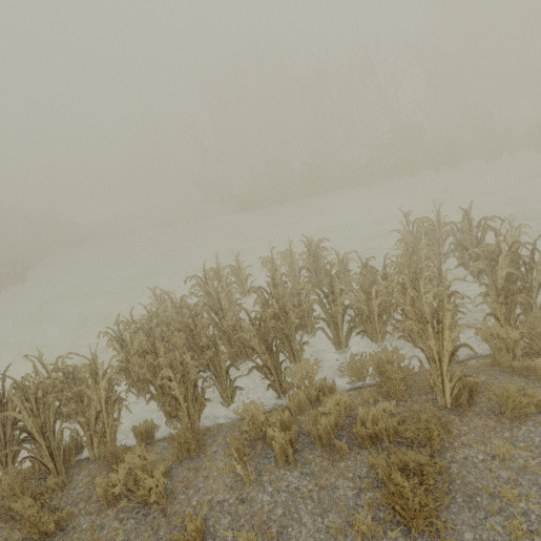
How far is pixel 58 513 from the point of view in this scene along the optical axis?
14.0 feet

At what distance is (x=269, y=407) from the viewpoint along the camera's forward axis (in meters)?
6.01

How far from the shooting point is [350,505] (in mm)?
3725

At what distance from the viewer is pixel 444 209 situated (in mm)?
15527

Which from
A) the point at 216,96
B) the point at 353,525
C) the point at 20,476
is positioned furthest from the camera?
the point at 216,96

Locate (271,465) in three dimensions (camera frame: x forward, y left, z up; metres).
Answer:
(4.45, -0.01, -2.62)

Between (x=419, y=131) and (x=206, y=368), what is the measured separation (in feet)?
94.4

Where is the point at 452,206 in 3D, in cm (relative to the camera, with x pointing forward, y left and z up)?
(1570, -828, 291)

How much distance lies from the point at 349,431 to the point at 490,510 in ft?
5.65

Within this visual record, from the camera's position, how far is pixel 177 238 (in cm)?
2707

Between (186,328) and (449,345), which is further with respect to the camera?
(186,328)

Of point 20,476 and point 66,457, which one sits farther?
point 66,457

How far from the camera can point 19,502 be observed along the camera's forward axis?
161 inches

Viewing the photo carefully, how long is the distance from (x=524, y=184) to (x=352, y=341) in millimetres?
14150

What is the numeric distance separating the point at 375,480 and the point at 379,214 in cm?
1543

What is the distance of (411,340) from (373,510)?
3.51 meters

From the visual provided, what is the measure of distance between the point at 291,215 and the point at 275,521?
822 inches

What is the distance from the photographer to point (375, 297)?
663cm

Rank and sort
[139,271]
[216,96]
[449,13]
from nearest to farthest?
1. [139,271]
2. [449,13]
3. [216,96]

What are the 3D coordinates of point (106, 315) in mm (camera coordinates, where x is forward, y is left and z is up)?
(14016, 6976, -1925)

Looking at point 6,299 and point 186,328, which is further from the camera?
point 6,299
